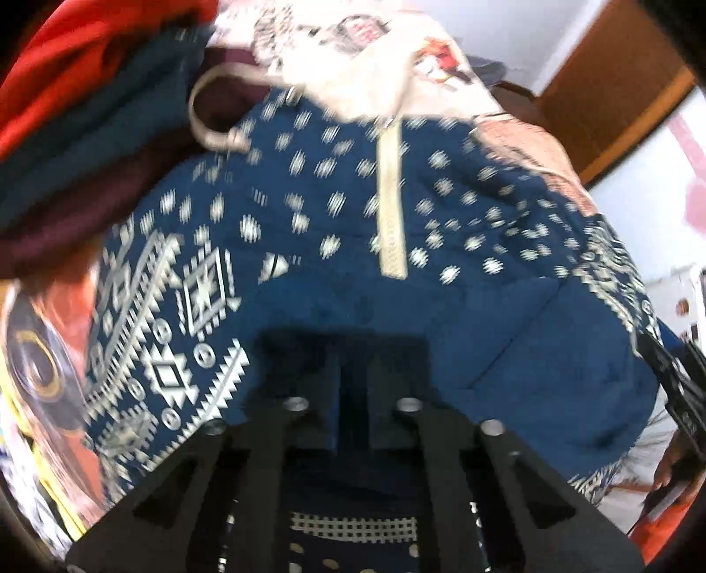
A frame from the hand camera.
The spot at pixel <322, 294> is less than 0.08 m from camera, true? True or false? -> False
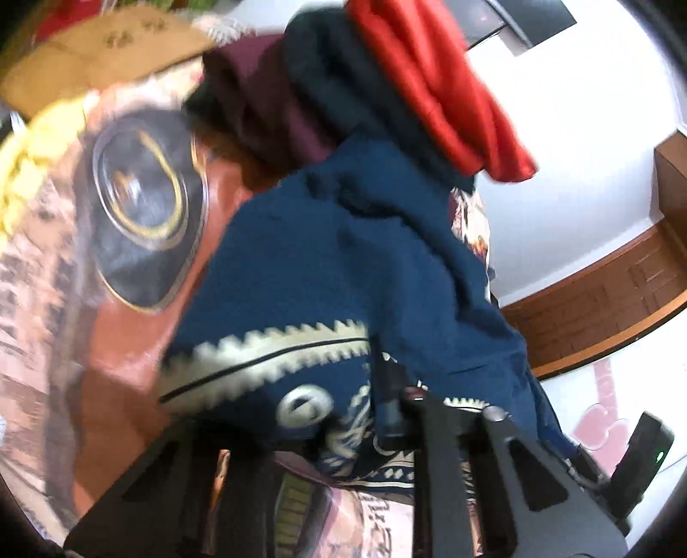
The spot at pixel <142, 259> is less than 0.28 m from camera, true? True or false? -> True
